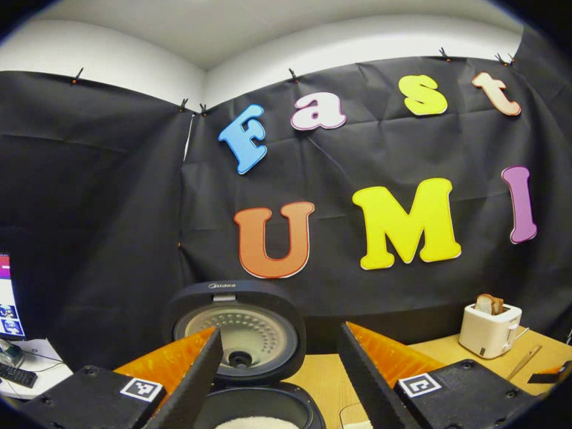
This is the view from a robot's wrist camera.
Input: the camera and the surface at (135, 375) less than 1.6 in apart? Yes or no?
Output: No.
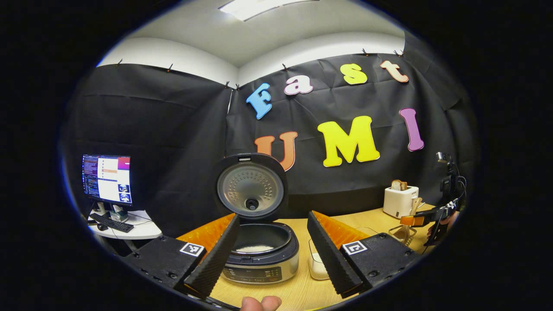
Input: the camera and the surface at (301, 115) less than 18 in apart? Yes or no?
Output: No.
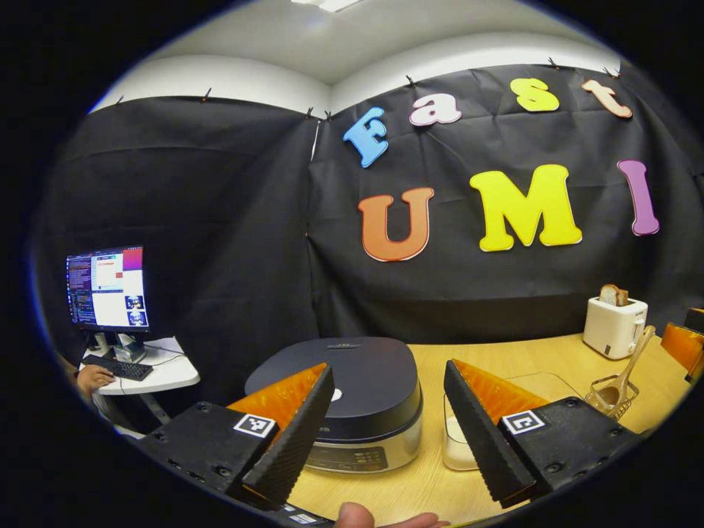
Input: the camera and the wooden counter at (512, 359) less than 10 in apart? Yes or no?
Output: No.
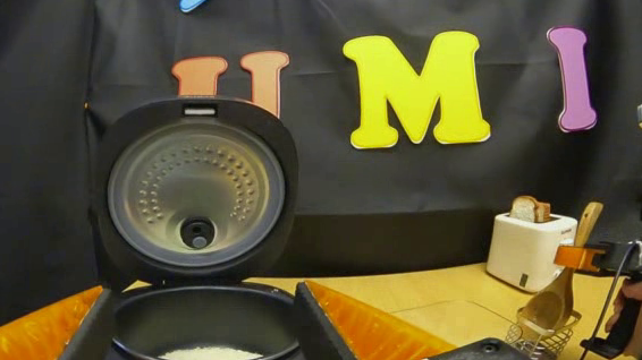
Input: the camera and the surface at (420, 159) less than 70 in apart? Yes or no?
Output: Yes.
